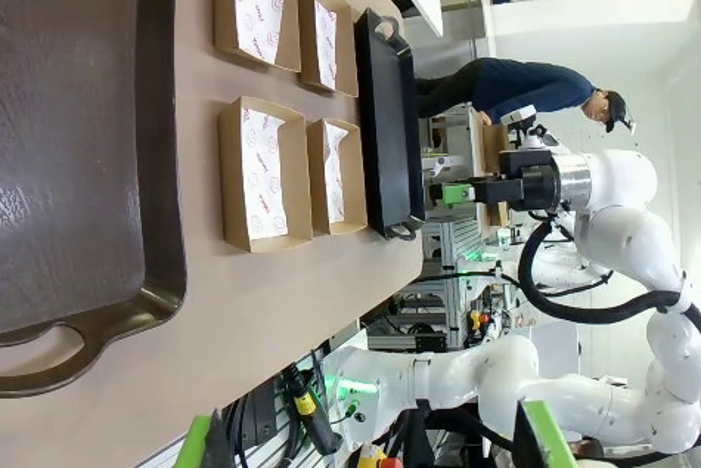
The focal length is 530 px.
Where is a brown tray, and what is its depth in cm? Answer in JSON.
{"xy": [52, 226], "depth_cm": 29.1}
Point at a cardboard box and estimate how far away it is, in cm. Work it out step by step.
Pixel: (292, 133)
Opposite edges: (260, 101), (269, 250)
Apparent size = √((269 - 260)² + (250 - 101)²) = 149 px
Physical size ≈ 15.7 cm
Depth = focal length × physical size / apparent size = 530 × 15.7 / 149 = 55.8 cm
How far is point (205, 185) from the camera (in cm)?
46.3
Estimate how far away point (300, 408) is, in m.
0.850
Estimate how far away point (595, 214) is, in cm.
75.5
